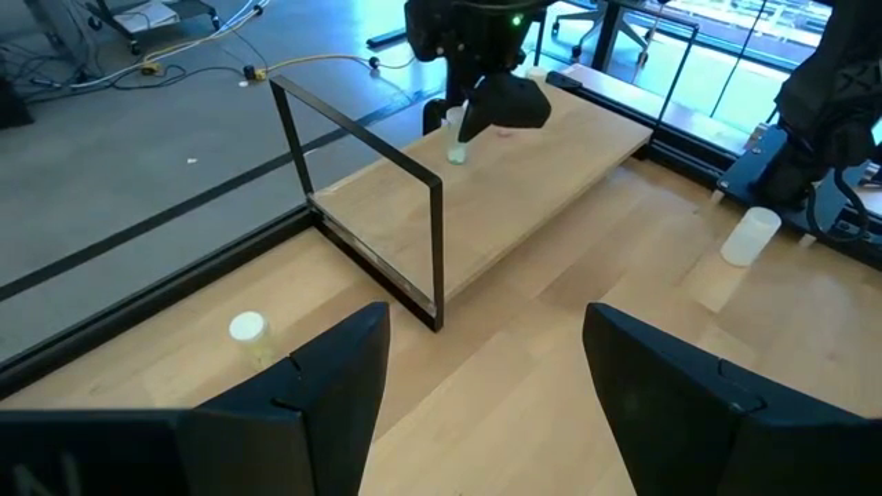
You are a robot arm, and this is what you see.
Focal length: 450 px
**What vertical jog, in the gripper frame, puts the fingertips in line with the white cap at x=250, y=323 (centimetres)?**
down: 11.8 centimetres

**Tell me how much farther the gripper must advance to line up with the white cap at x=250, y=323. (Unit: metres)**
0.214 metres

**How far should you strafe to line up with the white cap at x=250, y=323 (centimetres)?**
left: 16.5 centimetres

